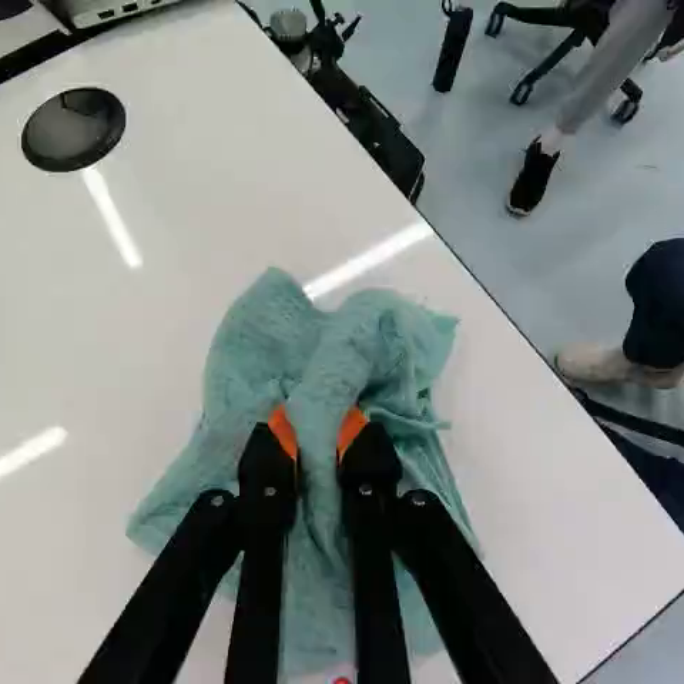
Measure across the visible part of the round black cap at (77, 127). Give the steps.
Actual size ≈ 9.0 cm
Edges: (26, 158), (120, 102)
Size in pixels = √((120 - 26)² + (158 - 102)²) = 109 px
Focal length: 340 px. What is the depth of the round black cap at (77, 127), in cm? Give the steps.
Depth = focal length × actual size / size in pixels = 340 × 9.0 / 109 = 28.1 cm
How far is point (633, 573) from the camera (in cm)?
18.7
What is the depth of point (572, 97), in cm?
97.5
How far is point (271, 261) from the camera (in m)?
0.246
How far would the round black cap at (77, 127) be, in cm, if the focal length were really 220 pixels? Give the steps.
Depth = focal length × actual size / size in pixels = 220 × 9.0 / 109 = 18.2 cm
